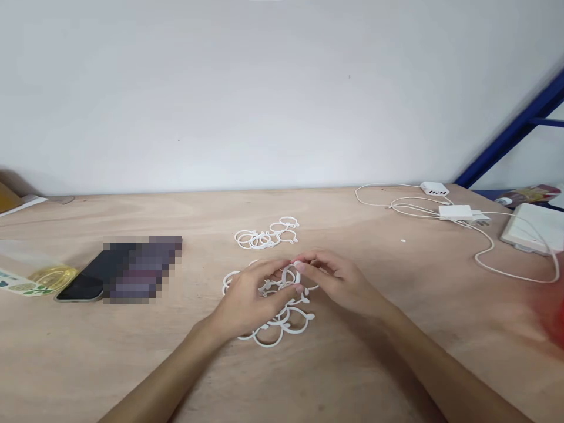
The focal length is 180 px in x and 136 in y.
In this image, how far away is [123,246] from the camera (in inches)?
13.74

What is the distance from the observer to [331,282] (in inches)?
9.05

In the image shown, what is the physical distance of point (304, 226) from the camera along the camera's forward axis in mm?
455

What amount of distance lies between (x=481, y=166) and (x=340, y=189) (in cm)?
44.3

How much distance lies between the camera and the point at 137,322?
258 millimetres

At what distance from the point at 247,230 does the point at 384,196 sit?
450 mm

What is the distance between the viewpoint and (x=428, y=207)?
0.550m

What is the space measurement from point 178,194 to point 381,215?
63.5 cm

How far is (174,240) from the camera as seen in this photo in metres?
0.396

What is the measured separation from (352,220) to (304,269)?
28.8cm

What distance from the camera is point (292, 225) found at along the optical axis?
0.453 meters

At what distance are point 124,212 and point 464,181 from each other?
1112mm

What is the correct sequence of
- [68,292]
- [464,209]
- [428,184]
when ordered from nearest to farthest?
[68,292] → [464,209] → [428,184]

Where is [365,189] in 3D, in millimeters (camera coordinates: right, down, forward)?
(273, -98, 632)

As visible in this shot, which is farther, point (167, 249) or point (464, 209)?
point (464, 209)

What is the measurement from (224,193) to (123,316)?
1.455ft

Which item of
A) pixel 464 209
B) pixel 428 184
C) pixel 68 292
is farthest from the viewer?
pixel 428 184

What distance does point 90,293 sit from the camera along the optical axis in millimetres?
288

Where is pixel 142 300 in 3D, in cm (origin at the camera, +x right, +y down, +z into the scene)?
(-21.8, 18.5, 26.8)

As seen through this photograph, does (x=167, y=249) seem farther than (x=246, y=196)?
No

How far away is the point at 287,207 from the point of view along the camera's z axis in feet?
1.731

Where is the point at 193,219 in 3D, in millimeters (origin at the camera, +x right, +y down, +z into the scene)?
(-242, 29, 474)
